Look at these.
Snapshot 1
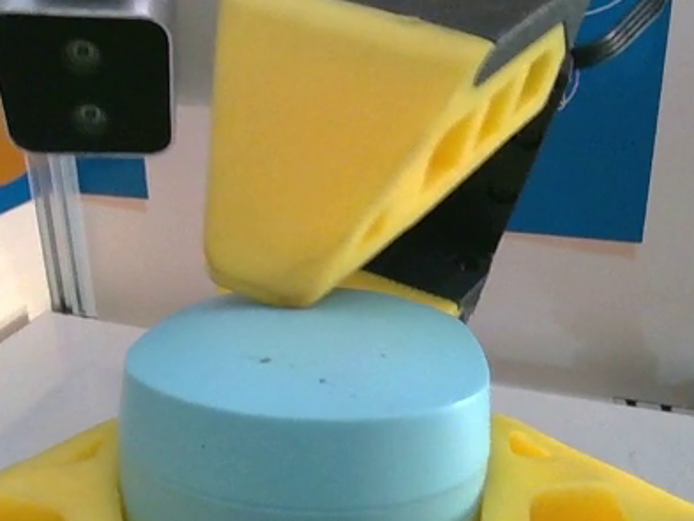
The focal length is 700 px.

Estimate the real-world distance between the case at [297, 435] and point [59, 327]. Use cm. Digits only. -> 78.7
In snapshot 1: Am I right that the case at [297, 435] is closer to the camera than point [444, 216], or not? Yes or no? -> yes
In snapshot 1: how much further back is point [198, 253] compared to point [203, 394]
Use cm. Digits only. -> 74.6
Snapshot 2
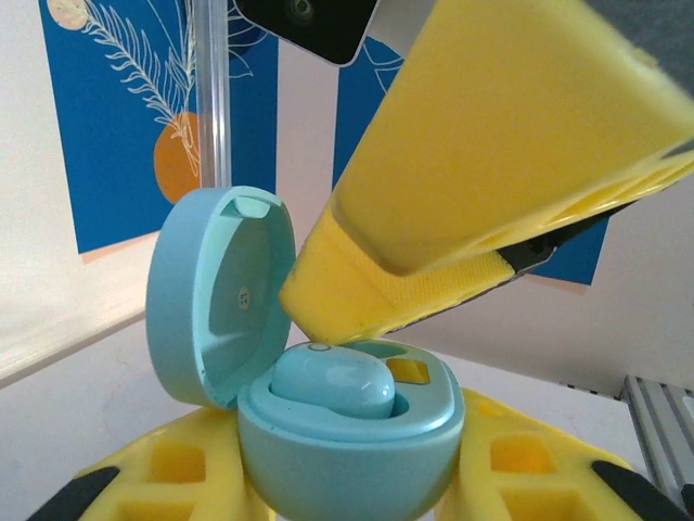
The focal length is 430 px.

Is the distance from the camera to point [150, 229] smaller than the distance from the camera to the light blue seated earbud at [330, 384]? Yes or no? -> no
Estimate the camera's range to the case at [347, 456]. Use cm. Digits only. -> 5.6
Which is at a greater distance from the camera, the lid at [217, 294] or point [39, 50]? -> point [39, 50]
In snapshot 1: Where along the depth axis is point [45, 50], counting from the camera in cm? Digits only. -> 14.9
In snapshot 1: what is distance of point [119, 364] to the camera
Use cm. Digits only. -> 70.6
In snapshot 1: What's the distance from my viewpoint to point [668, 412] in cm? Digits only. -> 63.3
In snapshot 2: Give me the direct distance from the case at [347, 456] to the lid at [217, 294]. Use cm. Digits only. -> 3.9
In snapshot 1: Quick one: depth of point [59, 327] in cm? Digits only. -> 77.6
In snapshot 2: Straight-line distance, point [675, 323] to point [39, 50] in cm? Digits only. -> 88.2
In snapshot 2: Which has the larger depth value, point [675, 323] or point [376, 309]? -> point [675, 323]
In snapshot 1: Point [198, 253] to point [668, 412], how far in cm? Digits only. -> 50.6
